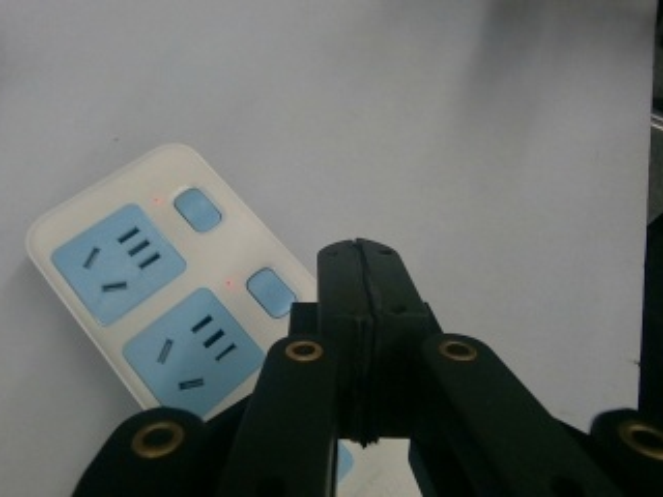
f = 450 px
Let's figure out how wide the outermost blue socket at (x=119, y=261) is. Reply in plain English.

34mm

